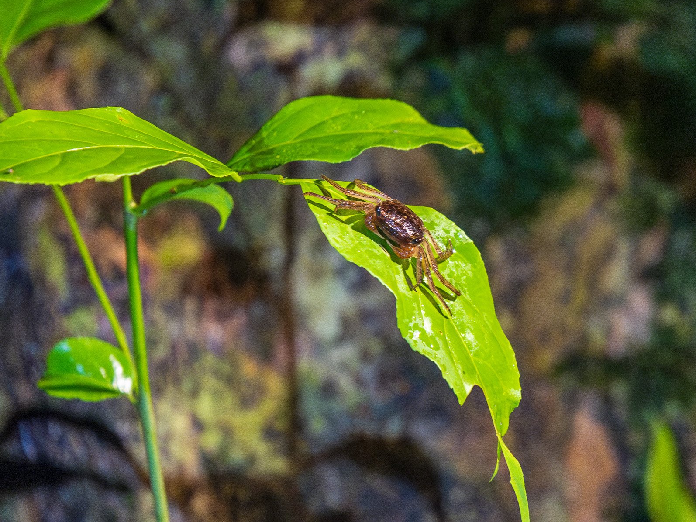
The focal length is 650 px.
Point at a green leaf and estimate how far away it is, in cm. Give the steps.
Position in the image: (342, 132)
Edge pixels: (240, 148), (471, 133)
Size in pixels = sqrt((471 - 240)^2 + (148 - 133)^2) = 231 px
Actual size ≈ 5.9 cm
Distance = focal length * actual size / size in pixels = 650 * 5.9 / 231 = 16.6 cm
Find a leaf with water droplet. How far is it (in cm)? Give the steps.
Position in the image: (88, 371)
Edge pixels: (47, 366), (135, 376)
Size in pixels = sqrt((135 - 47)^2 + (376 - 366)^2) = 89 px
Actual size ≈ 2.7 cm
Distance = focal length * actual size / size in pixels = 650 * 2.7 / 89 = 19.7 cm
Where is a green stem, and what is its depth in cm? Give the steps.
Position in the image: (91, 271)
Edge pixels: (54, 185), (131, 360)
Size in pixels = sqrt((131 - 54)^2 + (360 - 185)^2) = 191 px
Actual size ≈ 6.0 cm
Distance = focal length * actual size / size in pixels = 650 * 6.0 / 191 = 20.4 cm
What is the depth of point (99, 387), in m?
0.199
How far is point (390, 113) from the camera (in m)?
0.170
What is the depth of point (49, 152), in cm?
13.5
